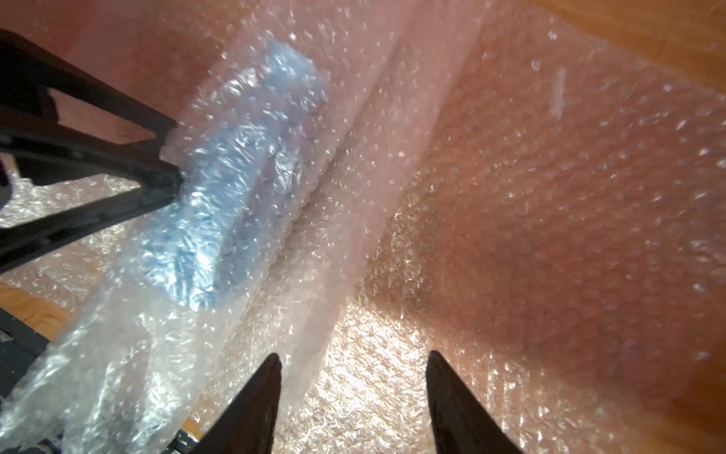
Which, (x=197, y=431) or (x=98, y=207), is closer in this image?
(x=98, y=207)

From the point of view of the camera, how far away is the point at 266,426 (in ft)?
0.27

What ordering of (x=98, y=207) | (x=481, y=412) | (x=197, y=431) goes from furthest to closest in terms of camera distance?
(x=197, y=431) → (x=98, y=207) → (x=481, y=412)

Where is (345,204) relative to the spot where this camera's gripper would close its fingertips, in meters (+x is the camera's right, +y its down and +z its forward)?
(-0.007, -0.061, 0.072)

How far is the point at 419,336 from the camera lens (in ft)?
0.52

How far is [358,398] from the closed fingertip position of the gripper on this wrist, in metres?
0.09

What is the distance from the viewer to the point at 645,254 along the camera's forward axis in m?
0.14

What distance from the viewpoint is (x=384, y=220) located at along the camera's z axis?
0.536ft

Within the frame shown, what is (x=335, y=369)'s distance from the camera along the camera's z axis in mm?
168

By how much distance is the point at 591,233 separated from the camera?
0.14 metres

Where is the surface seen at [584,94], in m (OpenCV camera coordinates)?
(0.132, -0.068, 0.146)

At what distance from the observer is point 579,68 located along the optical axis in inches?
5.76

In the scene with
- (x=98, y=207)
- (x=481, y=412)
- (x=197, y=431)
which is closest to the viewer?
(x=481, y=412)

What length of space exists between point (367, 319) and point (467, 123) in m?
0.13

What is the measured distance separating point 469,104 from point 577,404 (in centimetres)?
17.4

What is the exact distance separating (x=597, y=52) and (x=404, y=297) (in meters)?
0.17

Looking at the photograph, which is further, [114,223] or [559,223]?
[559,223]

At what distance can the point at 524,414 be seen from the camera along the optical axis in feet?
0.49

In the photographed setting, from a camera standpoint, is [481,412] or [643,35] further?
[643,35]

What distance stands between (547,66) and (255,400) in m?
0.21

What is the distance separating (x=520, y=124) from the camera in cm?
15.1

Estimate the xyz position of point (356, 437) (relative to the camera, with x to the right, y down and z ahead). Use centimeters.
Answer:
(0.1, 13.1, 16.5)

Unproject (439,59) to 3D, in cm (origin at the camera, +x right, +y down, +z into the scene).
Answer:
(5.3, -9.4, 15.8)

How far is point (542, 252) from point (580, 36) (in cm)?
11.8

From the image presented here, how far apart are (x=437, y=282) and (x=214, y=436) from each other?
0.13 m

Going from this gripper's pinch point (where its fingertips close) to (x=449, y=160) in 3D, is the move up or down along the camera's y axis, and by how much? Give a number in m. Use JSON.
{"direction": "up", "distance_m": 0.086}

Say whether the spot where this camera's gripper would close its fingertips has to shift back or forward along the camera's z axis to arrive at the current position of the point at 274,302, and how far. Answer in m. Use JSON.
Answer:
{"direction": "forward", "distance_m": 0.079}
